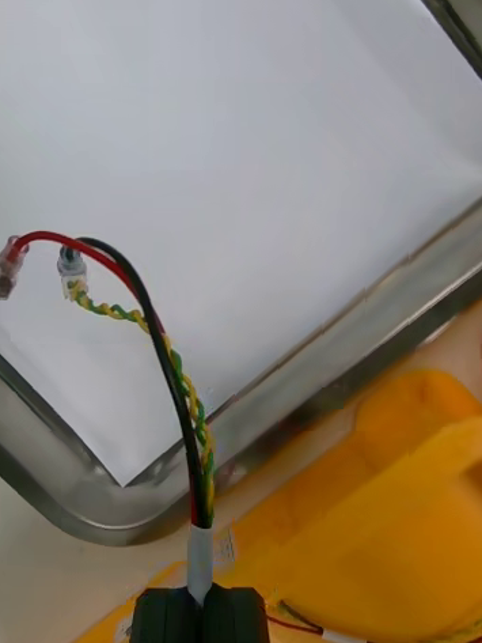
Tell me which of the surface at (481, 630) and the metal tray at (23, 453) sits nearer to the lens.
The metal tray at (23, 453).

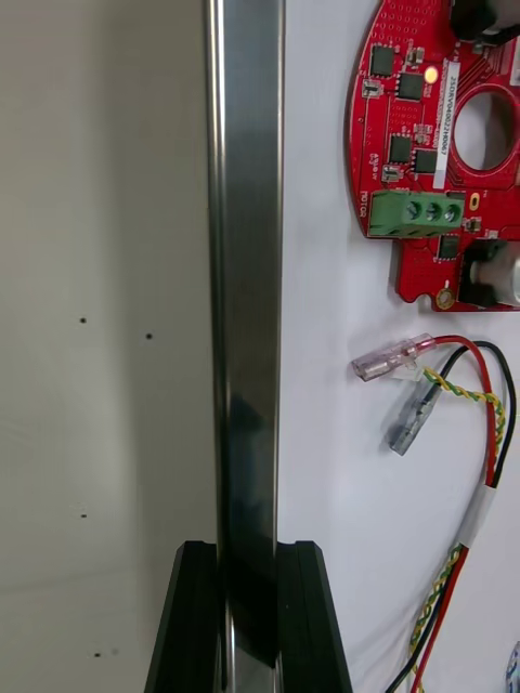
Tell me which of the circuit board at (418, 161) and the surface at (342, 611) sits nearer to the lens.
The circuit board at (418, 161).

